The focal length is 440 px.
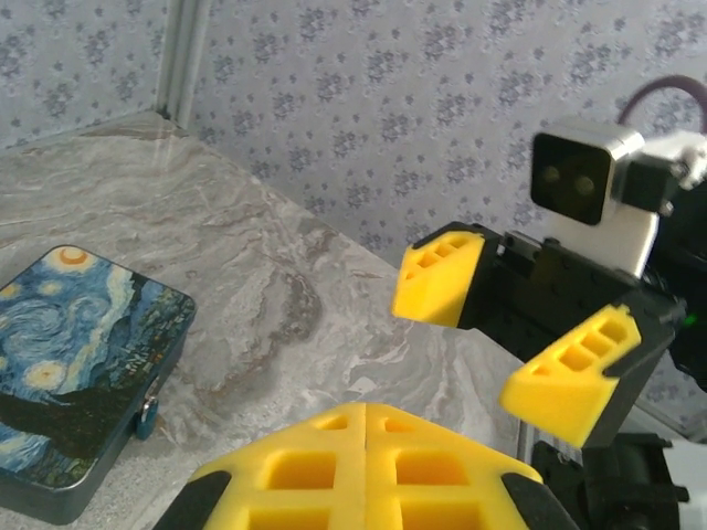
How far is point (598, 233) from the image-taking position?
0.212m

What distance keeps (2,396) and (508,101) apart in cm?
59.8

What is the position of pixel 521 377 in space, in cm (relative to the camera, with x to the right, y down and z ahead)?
(6.1, 4.2, 16.2)

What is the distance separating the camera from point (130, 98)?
677 millimetres

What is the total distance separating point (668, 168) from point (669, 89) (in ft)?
1.426

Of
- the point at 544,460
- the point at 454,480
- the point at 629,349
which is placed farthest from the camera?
the point at 544,460

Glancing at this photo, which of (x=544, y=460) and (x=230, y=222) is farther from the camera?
(x=230, y=222)

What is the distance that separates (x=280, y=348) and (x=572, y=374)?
1.194ft

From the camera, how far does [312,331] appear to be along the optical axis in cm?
51.6

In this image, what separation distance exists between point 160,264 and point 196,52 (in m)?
0.399

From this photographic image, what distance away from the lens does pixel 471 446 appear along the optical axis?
7.0 centimetres

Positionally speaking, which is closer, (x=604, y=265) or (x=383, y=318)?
(x=604, y=265)

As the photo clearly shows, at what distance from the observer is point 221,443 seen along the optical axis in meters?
0.382

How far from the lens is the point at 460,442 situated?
0.234ft

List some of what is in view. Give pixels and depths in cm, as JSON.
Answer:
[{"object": "padlock", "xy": [147, 415], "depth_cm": 34.4}, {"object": "starry-night box", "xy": [77, 375], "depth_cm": 29.8}]

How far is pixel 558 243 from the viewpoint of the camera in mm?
230

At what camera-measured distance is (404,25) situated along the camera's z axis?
1.873ft

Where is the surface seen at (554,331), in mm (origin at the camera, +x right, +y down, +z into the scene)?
(104, 35, 231)
